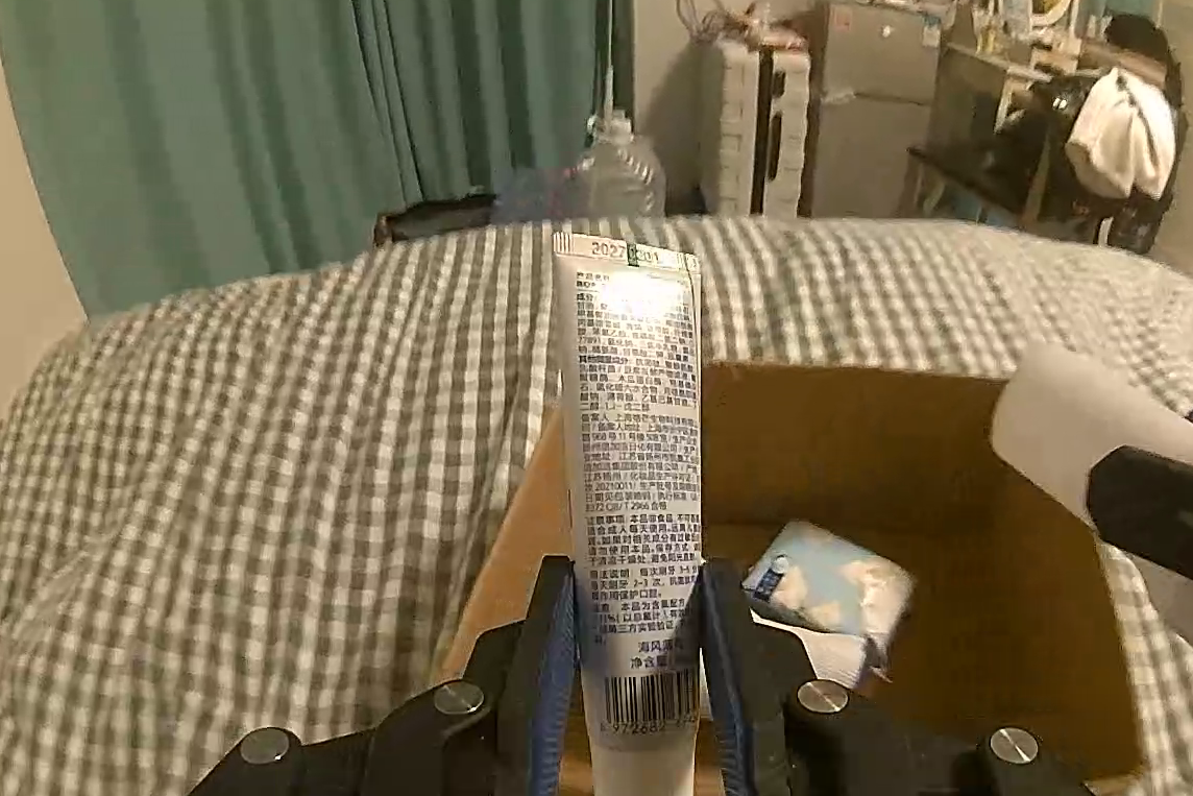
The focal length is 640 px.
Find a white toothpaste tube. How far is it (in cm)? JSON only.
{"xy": [627, 300], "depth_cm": 11.7}
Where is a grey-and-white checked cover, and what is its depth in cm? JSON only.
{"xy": [233, 512], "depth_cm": 33.5}
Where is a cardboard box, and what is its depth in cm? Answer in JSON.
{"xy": [887, 460], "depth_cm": 29.0}
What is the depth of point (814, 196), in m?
1.914
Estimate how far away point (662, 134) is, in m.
2.148
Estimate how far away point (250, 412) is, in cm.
38.7
